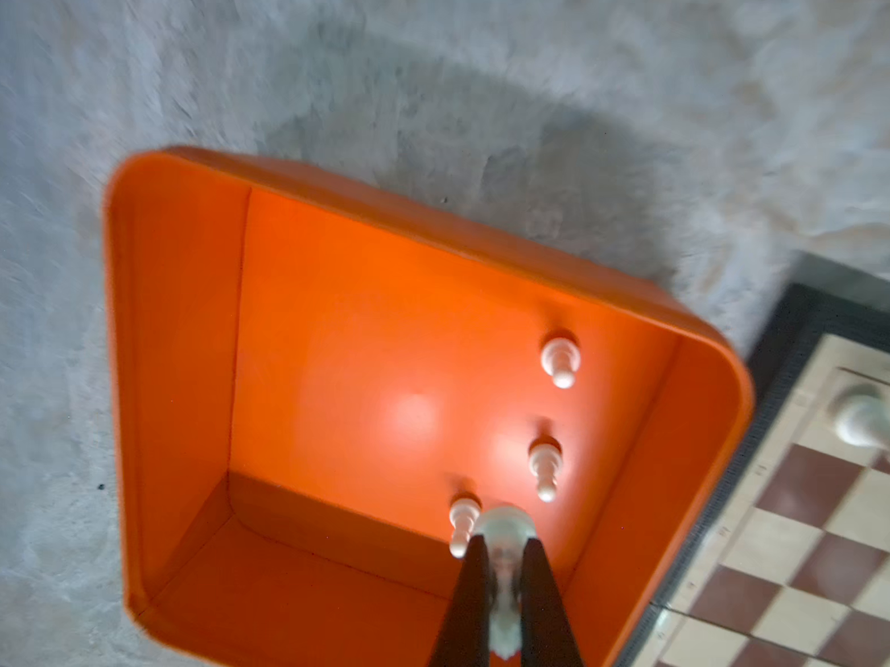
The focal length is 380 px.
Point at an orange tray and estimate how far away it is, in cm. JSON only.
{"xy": [173, 338], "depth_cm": 13.7}
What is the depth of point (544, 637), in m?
0.064
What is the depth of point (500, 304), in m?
0.157
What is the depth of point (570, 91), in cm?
13.5
